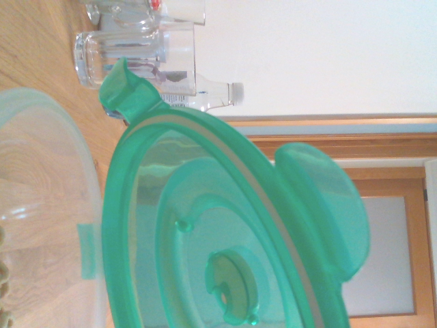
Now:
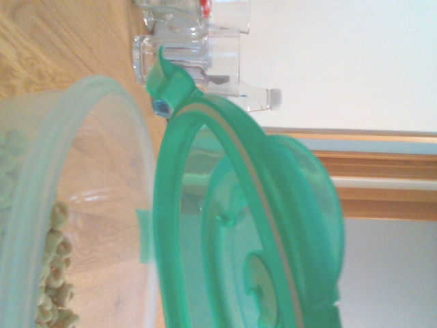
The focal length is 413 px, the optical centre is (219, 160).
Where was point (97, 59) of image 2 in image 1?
[26, 67]
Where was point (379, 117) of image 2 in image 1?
[346, 102]
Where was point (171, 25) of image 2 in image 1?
[118, 19]
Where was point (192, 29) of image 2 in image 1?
[142, 23]
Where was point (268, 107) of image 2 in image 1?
[230, 103]
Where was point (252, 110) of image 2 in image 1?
[213, 106]
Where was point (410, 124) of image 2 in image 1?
[375, 107]
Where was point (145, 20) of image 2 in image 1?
[89, 13]
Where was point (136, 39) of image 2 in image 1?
[77, 37]
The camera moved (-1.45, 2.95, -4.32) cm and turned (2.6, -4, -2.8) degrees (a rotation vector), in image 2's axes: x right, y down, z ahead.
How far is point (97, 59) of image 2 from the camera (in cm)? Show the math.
In image 1: (26, 67)
Lens distortion: small
Corrected for the turn = (26, 67) rotated by (-2.6, 4, 2.8) degrees = (66, 81)
Disparity in x = 66 - 97 = -31 px
Pixels from centre = 66 - 219 = -153 px
Depth = (focal length * move right - pixels from centre * move ahead) / disparity = (413 * (-1.45) - (-153) * (-4.32)) / (-31) = (-598.85 - 660.96) / (-31) = -1259.81 / (-31) = 40.6 cm
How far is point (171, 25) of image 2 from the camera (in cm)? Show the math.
In image 1: (118, 19)
Lens distortion: small
Corrected for the turn = (118, 19) rotated by (-2.6, 4, 2.8) degrees = (156, 37)
Disparity in x = 156 - 171 = -15 px
Pixels from centre = 156 - 219 = -63 px
Depth = (focal length * move right - pixels from centre * move ahead) / disparity = (413 * (-1.45) - (-63) * (-4.32)) / (-15) = (-598.85 - 272.16) / (-15) = -871.01 / (-15) = 58.1 cm
